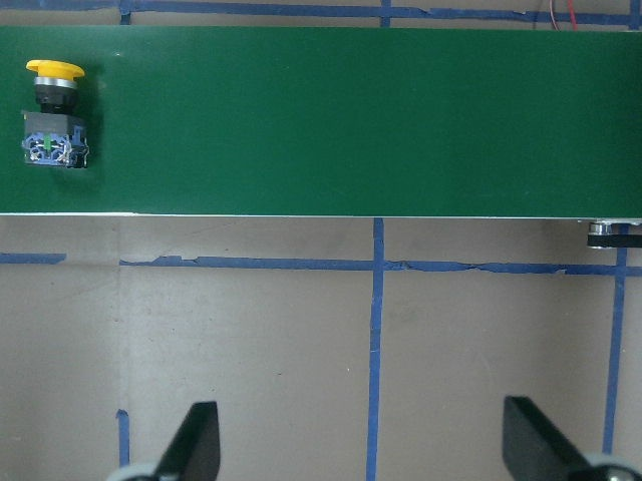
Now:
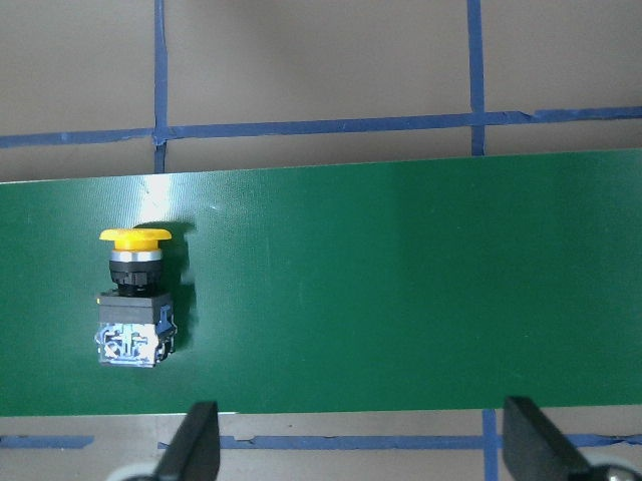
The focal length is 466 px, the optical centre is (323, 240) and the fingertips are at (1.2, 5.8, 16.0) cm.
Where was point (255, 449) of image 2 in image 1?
[198, 266]
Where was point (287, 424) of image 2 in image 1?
[224, 248]
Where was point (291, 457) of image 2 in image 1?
[226, 273]
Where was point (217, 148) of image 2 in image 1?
[172, 21]
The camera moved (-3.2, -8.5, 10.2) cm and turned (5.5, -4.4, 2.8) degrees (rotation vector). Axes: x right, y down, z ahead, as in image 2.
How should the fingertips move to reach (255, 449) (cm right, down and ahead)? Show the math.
Same point in image 1: (198, 266)
Lens distortion: small
With the camera's turn undone = (198, 266) rotated by (-5.5, 4.4, -2.8) degrees = (237, 316)
Parallax in y = 316 - 449 = -133 px
Pixels from centre = 316 - 240 = 76 px
Depth = (focal length * move down - pixels from centre * move ahead) / parallax = (466 * (-8.5) - 76 * 10.2) / (-133) = (-3961 - 775.2) / (-133) = -4736.2 / (-133) = 35.6 cm
Right of the camera = (x - centre x) * depth / focal length = (255 - 323) * 35.6 / 466 = -5.2 cm
Down from the camera = (y - centre y) * depth / focal length = (449 - 240) * 35.6 / 466 = 16.0 cm
From the fingertips = (right, down, depth) - fingertips = (-5.2, 16.0, 35.6) - (1.2, 5.8, 16.0) = (-6.4, 10.2, 19.6) cm
Between the fingers? no
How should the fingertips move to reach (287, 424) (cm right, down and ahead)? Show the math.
Same point in image 1: (224, 248)
Lens distortion: small
With the camera's turn undone = (224, 248) rotated by (-5.5, 4.4, -2.8) degrees = (262, 297)
Parallax in y = 297 - 424 = -127 px
Pixels from centre = 297 - 240 = 57 px
Depth = (focal length * move down - pixels from centre * move ahead) / parallax = (466 * (-8.5) - 57 * 10.2) / (-127) = (-3961 - 581.4) / (-127) = -4542.4 / (-127) = 35.8 cm
Right of the camera = (x - centre x) * depth / focal length = (287 - 323) * 35.8 / 466 = -2.8 cm
Down from the camera = (y - centre y) * depth / focal length = (424 - 240) * 35.8 / 466 = 14.1 cm
From the fingertips = (right, down, depth) - fingertips = (-2.8, 14.1, 35.8) - (1.2, 5.8, 16.0) = (-4.0, 8.3, 19.8) cm
Between the fingers? no
